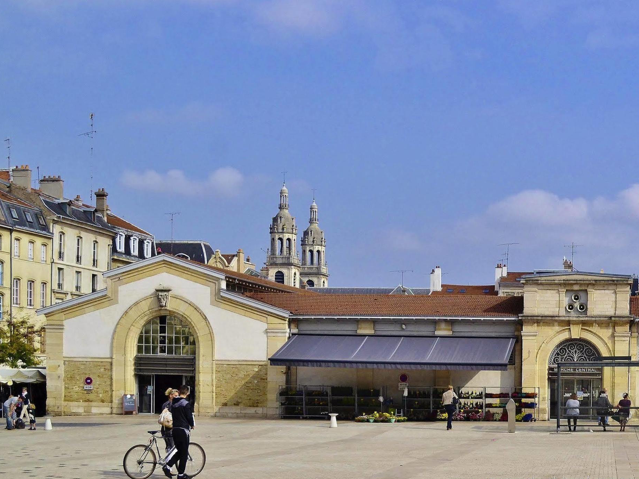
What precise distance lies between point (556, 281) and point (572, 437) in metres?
12.0

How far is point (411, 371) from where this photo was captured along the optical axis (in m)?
44.6

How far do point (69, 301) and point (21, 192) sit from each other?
3202 cm

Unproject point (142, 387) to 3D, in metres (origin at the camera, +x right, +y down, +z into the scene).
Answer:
(-7.77, 6.49, 46.63)

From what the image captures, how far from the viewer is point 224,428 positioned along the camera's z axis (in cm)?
3762

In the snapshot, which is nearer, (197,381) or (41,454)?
(41,454)

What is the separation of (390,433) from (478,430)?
3.45m

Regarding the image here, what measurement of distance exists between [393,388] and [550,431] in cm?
986

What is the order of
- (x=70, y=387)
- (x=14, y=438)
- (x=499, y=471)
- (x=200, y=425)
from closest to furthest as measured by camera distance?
(x=499, y=471) < (x=14, y=438) < (x=200, y=425) < (x=70, y=387)

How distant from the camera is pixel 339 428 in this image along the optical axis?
37884mm

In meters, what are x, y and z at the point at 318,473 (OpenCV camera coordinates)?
(-0.01, 4.70, 21.32)

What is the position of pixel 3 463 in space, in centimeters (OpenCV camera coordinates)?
(-722, 512, 2432)

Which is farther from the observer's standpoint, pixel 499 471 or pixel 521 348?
pixel 521 348

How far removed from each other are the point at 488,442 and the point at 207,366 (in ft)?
58.5

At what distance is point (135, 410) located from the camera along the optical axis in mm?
45947

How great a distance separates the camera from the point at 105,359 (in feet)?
153

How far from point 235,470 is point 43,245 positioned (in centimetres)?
5755

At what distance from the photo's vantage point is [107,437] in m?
33.0

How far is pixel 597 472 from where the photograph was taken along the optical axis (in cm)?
2107

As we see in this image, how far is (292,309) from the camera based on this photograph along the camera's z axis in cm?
4679

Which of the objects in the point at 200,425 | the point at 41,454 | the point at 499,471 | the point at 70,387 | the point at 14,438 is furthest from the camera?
the point at 70,387

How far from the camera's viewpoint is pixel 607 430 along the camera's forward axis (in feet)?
121

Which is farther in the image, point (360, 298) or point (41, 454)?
point (360, 298)
